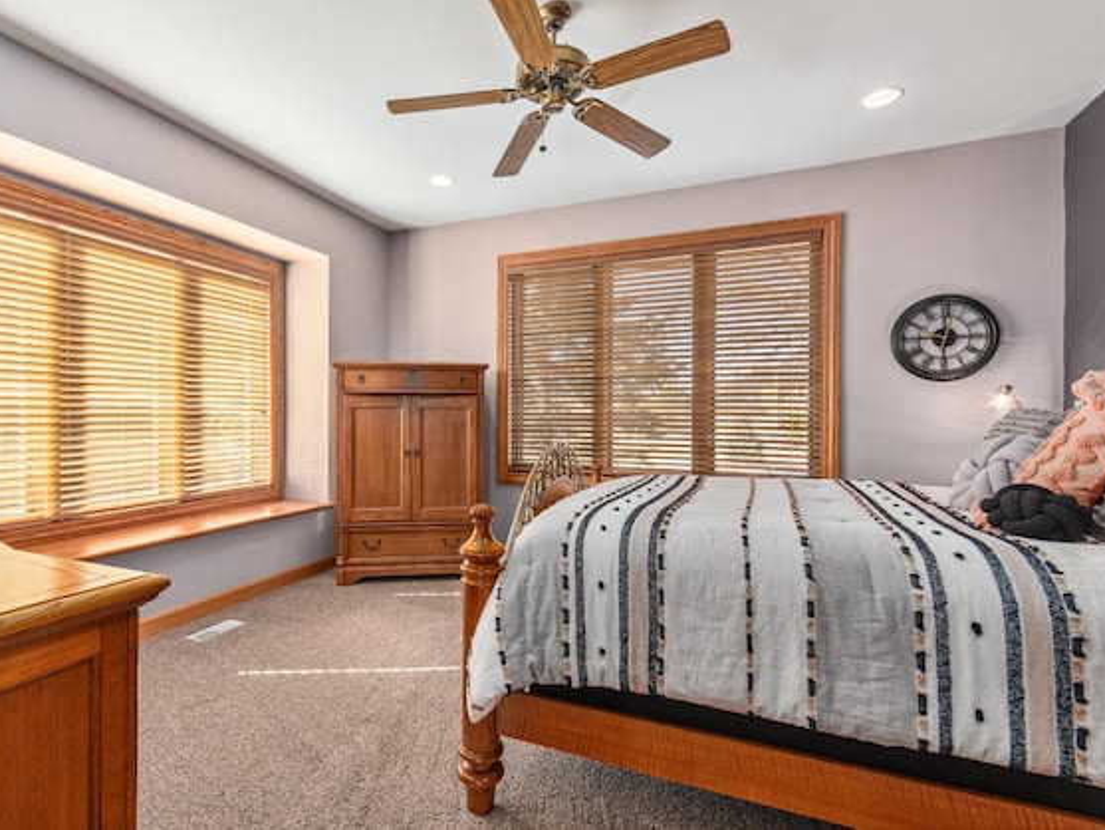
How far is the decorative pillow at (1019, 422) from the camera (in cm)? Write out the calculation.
Edge pixels: (985, 437), (1064, 414)
Real size ≈ 30.2 cm
Size in the image = sqrt((1064 - 985)^2 + (437 - 414)^2) = 82 px
Focal length ≈ 570 px
Distance = focal length * real size / size in the image = 570 * 30.2 / 82 = 209.9 cm
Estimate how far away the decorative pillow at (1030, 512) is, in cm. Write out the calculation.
Edge pixels: (979, 504), (1094, 523)
Real size ≈ 27.4 cm
Size in the image = sqrt((1094 - 979)^2 + (523 - 504)^2) = 117 px
Distance = focal length * real size / size in the image = 570 * 27.4 / 117 = 133.5 cm
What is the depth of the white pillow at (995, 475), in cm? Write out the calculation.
Edge pixels: (954, 509), (1031, 434)
Real size ≈ 34.8 cm
Size in the image = sqrt((1031 - 954)^2 + (509 - 434)^2) = 107 px
Distance = focal length * real size / size in the image = 570 * 34.8 / 107 = 185.4 cm
